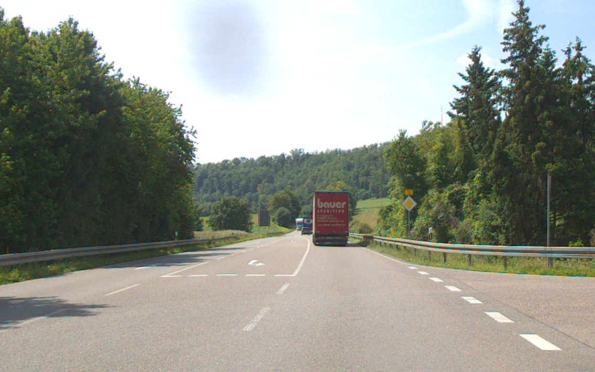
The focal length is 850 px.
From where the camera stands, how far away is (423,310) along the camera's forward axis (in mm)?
14412

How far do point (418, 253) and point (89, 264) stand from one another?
1261cm

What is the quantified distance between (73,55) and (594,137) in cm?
2844

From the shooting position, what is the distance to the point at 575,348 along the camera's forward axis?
9931 mm

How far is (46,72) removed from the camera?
131ft

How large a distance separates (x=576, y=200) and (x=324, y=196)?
974 inches

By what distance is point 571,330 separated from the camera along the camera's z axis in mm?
11760

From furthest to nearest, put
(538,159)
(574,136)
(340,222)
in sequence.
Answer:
(340,222) → (574,136) → (538,159)

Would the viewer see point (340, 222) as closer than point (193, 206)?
Yes

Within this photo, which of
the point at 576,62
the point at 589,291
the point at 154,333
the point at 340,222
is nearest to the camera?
the point at 154,333

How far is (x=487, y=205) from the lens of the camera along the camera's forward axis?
41899 millimetres

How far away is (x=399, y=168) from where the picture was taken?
68731 mm

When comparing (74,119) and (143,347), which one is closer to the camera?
(143,347)

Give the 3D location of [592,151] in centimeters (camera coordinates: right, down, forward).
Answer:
(1766, -197, 4954)

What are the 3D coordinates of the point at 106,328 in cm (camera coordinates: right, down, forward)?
(-268, 191, 1223)

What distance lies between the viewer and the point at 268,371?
8453mm

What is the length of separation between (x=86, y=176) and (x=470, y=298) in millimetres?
25383

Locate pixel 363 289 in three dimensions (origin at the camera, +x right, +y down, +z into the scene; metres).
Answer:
(1.46, 2.19, 18.84)

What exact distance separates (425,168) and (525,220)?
27.2 meters

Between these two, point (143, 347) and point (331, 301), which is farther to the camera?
point (331, 301)

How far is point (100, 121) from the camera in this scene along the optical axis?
3934cm

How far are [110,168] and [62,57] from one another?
9.12m

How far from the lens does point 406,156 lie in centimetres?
6789
